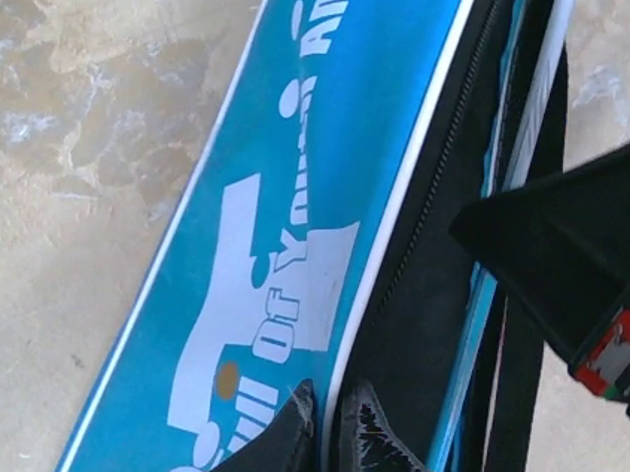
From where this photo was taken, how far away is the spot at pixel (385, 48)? Looks like 0.159 m.
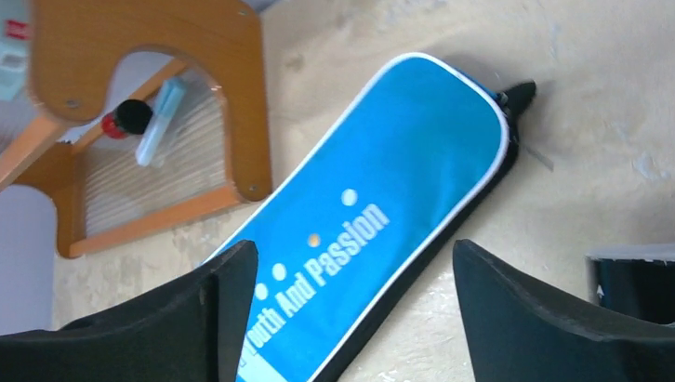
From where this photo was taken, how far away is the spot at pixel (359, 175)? Looks like 0.249 m.
